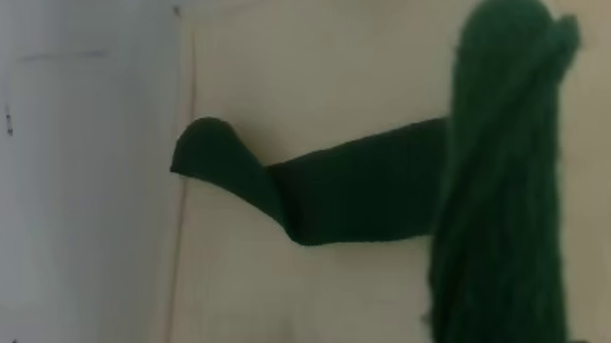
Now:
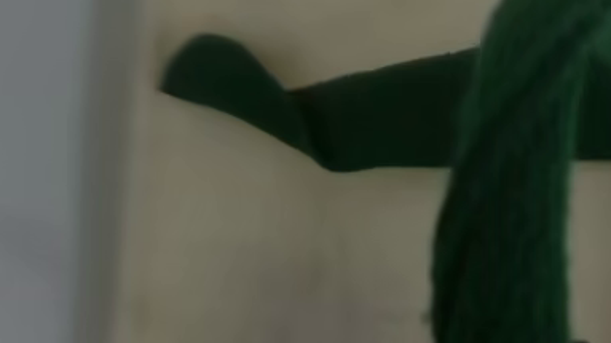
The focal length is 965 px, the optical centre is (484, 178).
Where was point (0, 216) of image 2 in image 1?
[46, 292]
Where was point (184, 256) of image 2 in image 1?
[202, 332]
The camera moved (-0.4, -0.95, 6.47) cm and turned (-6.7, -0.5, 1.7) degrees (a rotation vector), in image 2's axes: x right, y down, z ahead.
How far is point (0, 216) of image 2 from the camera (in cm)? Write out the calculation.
In image 1: (46, 292)
Lens distortion: too large to triangulate
Depth by eye: about 38.6 cm
